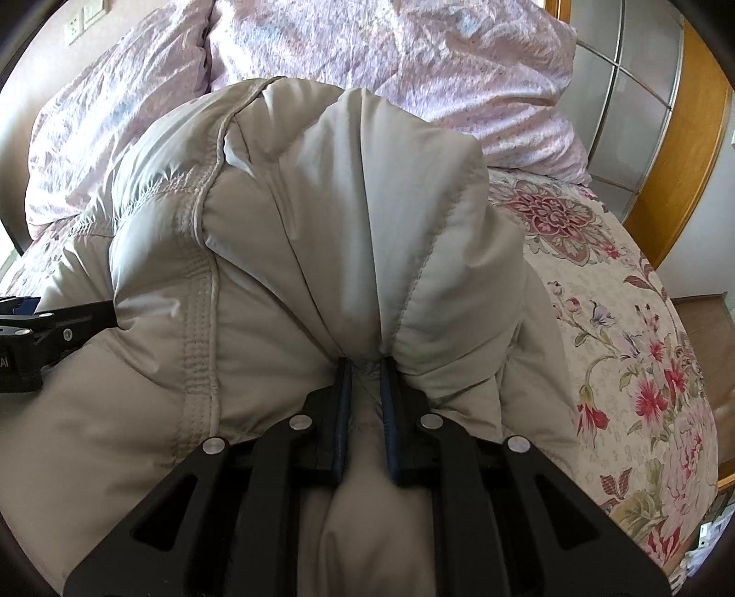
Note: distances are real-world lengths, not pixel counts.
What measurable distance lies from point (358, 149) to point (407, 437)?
3.67 inches

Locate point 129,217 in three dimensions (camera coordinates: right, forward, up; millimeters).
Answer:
(-101, 85, 34)

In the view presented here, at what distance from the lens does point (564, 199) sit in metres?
0.280

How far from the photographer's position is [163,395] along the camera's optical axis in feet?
0.244

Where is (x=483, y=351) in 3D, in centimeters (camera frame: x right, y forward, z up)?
(4.2, 9.6, -2.0)

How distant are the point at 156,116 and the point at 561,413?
504 millimetres

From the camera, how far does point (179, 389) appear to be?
7.9 cm

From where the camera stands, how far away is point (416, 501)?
61 mm

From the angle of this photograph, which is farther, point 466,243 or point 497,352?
point 497,352

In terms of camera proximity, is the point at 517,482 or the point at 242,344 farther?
the point at 242,344

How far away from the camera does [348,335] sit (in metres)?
0.104

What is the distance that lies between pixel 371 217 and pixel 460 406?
7.4 centimetres

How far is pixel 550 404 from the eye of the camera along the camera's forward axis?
3.72 inches

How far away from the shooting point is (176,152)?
0.083 m

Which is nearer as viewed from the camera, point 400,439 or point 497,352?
point 400,439

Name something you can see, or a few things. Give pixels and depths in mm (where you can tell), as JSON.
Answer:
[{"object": "jacket", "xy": [459, 298], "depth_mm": 84}, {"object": "wooden-framed wardrobe", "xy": [665, 152]}]

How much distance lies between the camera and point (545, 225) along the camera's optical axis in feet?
0.789

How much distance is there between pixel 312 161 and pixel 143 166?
0.275 ft
